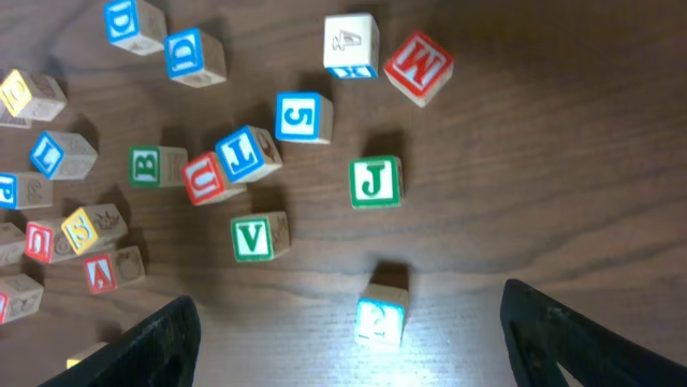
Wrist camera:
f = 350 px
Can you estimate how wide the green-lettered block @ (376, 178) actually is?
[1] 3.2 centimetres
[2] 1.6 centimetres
1
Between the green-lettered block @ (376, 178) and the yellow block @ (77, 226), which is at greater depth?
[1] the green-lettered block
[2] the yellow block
2
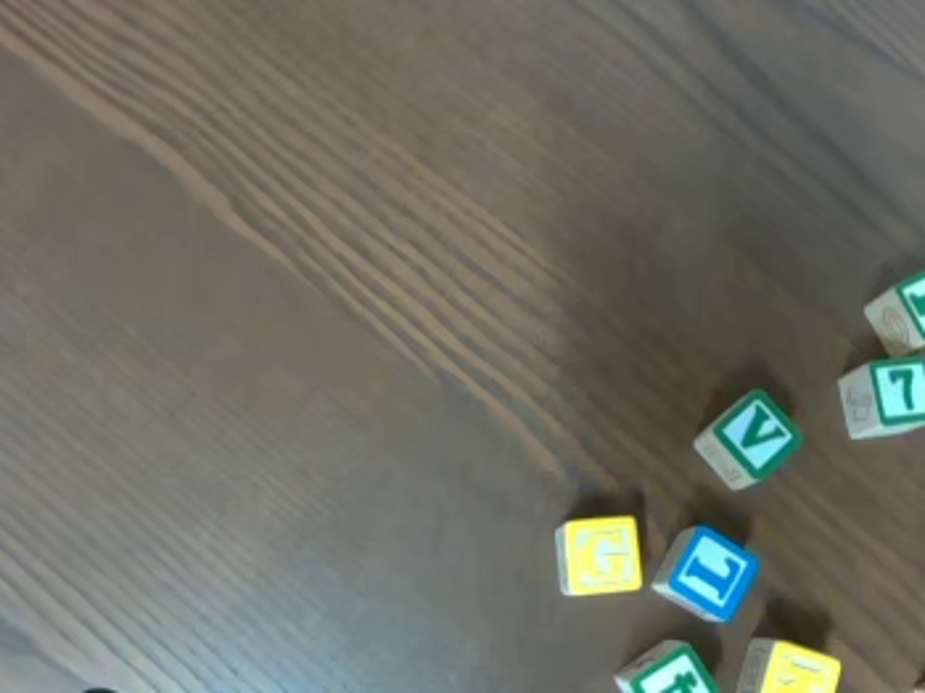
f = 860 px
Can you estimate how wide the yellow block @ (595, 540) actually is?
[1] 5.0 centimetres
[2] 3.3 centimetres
2
